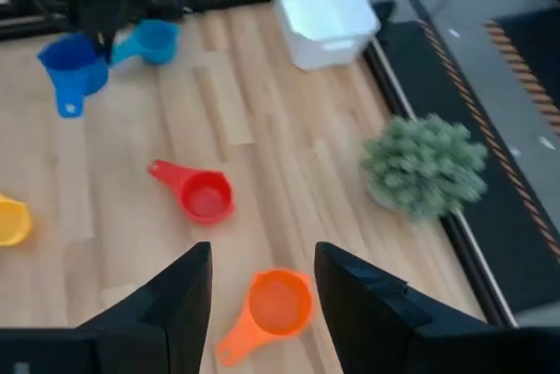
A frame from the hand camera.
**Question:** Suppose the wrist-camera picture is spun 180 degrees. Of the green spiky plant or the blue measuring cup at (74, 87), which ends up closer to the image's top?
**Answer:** the green spiky plant

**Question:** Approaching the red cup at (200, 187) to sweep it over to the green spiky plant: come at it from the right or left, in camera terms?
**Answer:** left

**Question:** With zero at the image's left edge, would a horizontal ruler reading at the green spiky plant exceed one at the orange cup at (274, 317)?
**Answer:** yes

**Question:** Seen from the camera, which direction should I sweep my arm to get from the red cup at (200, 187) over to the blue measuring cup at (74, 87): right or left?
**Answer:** left

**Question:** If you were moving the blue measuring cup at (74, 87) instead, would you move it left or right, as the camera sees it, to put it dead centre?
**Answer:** right

